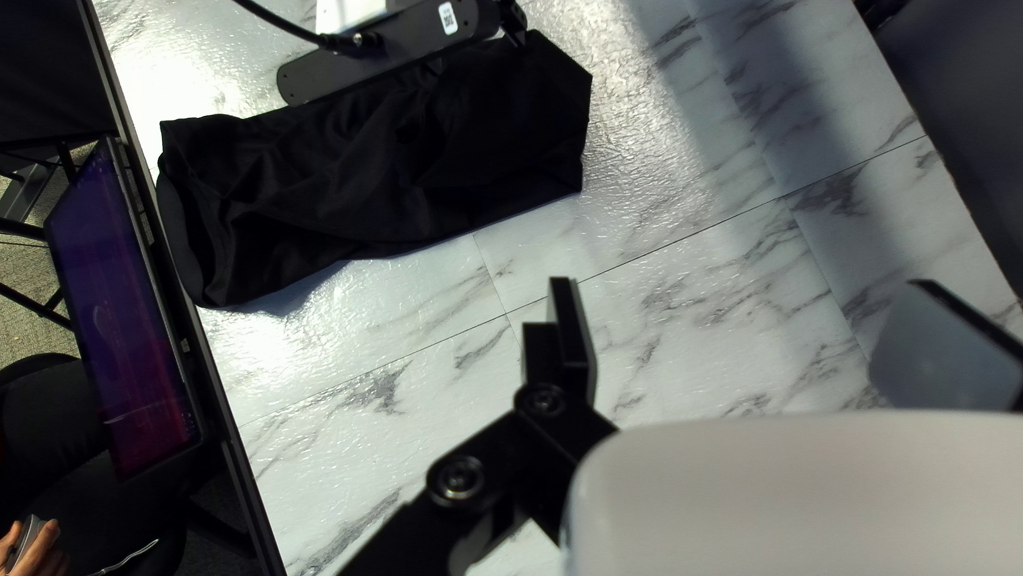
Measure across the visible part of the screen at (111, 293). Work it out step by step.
Actual span ≈ 34.0 cm
Edge pixels: (77, 177), (161, 462)
Apparent span = √((161 - 77)² + (462 - 177)²) = 297 px
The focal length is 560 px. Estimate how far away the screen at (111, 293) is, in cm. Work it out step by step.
Distance from the camera = focal length · actual span / apparent span = 560 · 34.0 / 297 = 64.1 cm
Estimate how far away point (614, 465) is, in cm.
7.5
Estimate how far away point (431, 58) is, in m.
0.391
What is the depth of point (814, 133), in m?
0.574
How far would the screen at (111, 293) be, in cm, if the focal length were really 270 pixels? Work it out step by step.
Distance from the camera = focal length · actual span / apparent span = 270 · 34.0 / 297 = 30.9 cm
